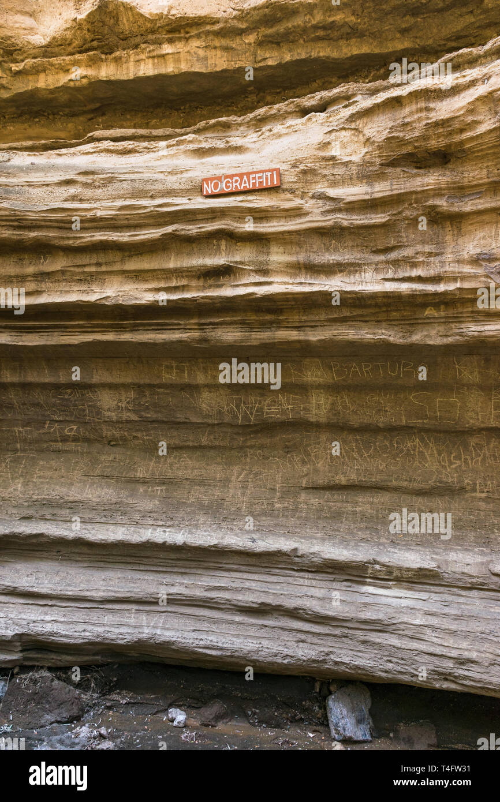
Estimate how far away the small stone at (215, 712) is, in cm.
423.4
